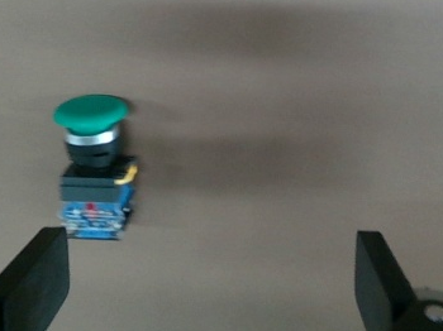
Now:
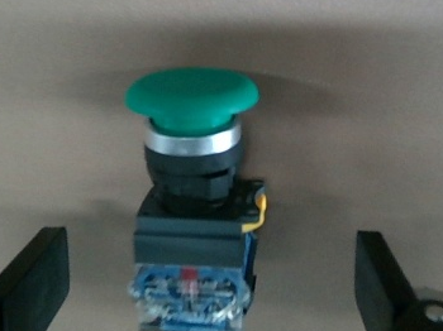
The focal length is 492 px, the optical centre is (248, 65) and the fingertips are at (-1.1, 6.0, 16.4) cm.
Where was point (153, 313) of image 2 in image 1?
[72, 228]
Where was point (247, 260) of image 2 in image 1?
[123, 199]
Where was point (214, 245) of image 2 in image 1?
[102, 191]
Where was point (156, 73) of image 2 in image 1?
[72, 100]
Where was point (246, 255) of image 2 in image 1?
[123, 196]
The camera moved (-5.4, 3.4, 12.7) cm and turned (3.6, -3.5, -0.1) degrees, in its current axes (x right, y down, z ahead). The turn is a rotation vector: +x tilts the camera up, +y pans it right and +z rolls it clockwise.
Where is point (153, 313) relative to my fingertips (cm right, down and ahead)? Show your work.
In image 1: (72, 228)
Lens distortion: small
Corrected for the turn = (72, 228) rotated by (-3.6, 3.5, 0.1) degrees = (101, 259)
Disparity in y = 259 − 313 = -54 px
Pixels from centre = 259 − 65 = 194 px
Depth = (focal length × move down − pixels from centre × move ahead) ÷ disparity = (492 × 3.4 − 194 × 12.7) ÷ (-54) = (1672.8 − 2463.8) ÷ (-54) = -791 ÷ (-54) = 14.6 cm
Right of the camera = (x − centre x) × depth ÷ focal length = (153 − 248) × 14.6 ÷ 492 = -2.8 cm
Down from the camera = (y − centre y) × depth ÷ focal length = (313 − 65) × 14.6 ÷ 492 = 7.4 cm
From the fingertips = (right, down, depth) − fingertips = (-2.8, 7.4, 14.6) − (-1.1, 6.0, 16.4) = (-1.7, 1.4, -1.8) cm
Would the fingertips close on that exact spot? maybe
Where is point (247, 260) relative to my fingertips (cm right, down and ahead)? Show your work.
In image 1: (123, 199)
Lens distortion: small
Corrected for the turn = (123, 199) rotated by (-3.6, 3.5, 0.1) degrees = (152, 231)
Disparity in x = 152 − 247 = -95 px
Pixels from centre = 152 − 248 = -96 px
Depth = (focal length × move right − pixels from centre × move ahead) ÷ disparity = (492 × (-5.4) − (-96) × 12.7) ÷ (-95) = (-2656.8 − (-1219.2)) ÷ (-95) = -1437.6 ÷ (-95) = 15.1 cm
Right of the camera = (x − centre x) × depth ÷ focal length = (247 − 248) × 15.1 ÷ 492 = 0.0 cm
Down from the camera = (y − centre y) × depth ÷ focal length = (260 − 65) × 15.1 ÷ 492 = 6.0 cm
From the fingertips = (right, down, depth) − fingertips = (0.0, 6.0, 15.1) − (-1.1, 6.0, 16.4) = (1.1, 0.0, -1.3) cm
Would the fingertips close on that exact spot? yes
